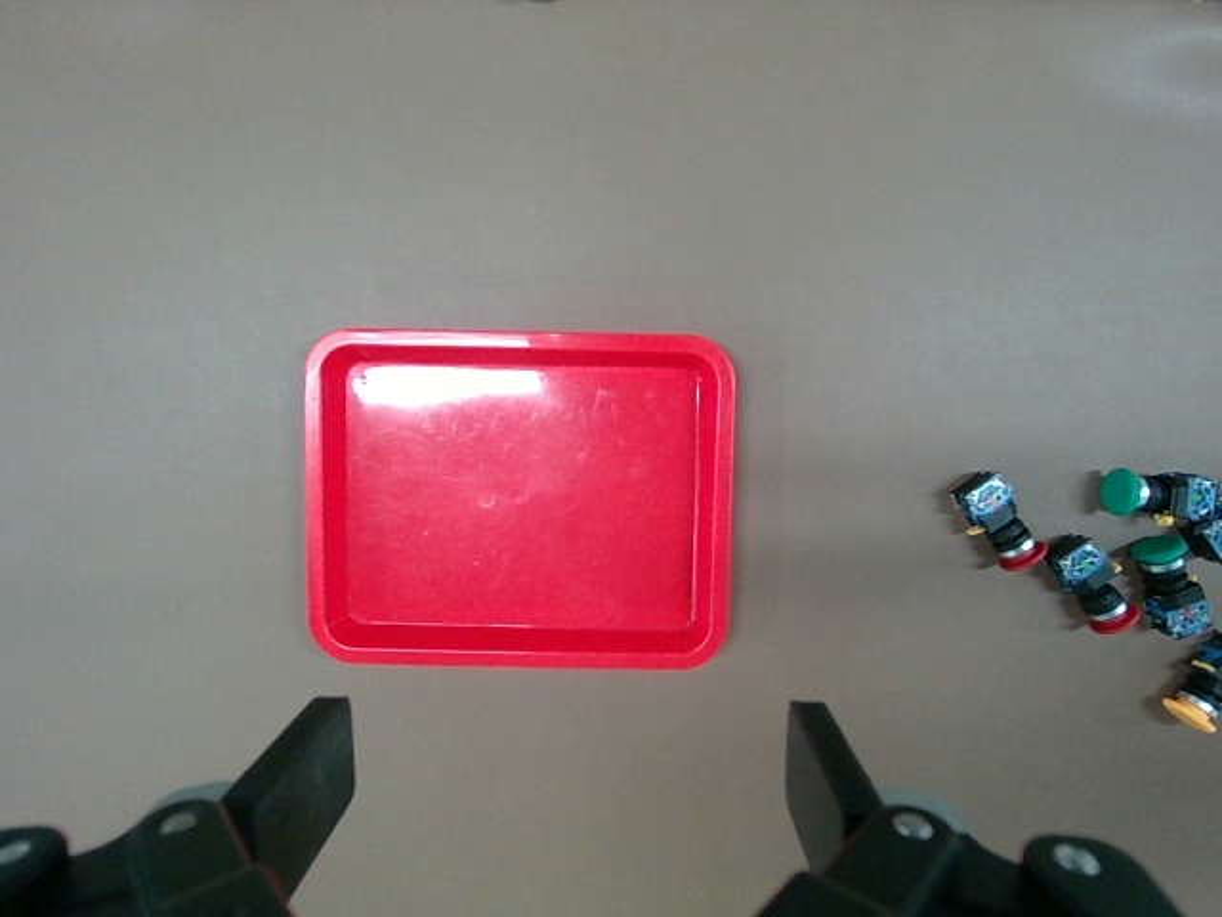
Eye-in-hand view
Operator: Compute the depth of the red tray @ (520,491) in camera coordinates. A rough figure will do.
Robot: I'd say 61 centimeters.
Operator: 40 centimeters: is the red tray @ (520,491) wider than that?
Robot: No.
